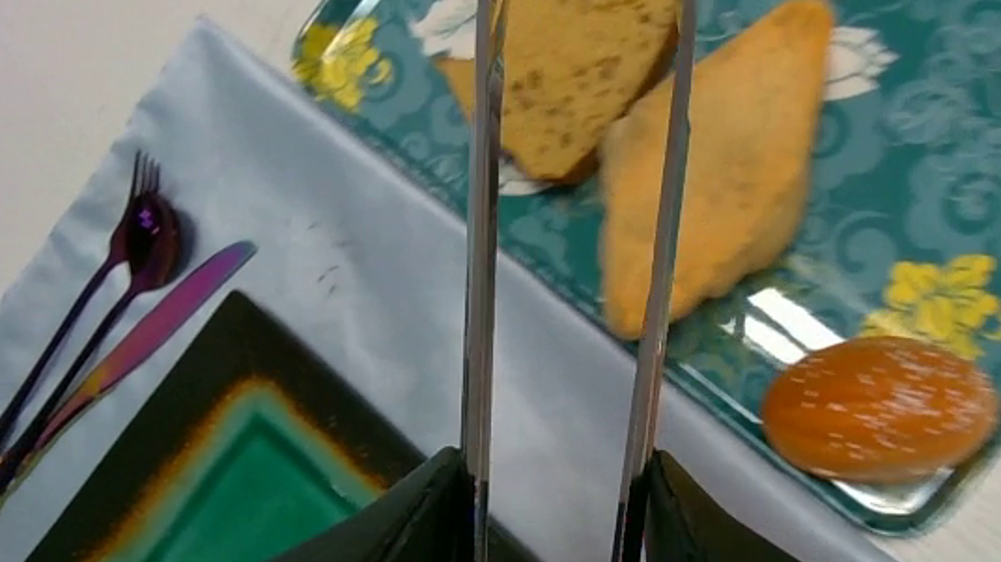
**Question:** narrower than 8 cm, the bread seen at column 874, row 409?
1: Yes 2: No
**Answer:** 1

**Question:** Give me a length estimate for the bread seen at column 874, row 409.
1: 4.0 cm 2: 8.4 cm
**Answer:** 2

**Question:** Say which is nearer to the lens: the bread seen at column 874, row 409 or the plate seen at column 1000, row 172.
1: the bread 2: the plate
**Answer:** 1

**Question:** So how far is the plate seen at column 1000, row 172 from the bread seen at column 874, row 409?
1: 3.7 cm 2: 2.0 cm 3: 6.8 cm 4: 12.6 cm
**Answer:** 4

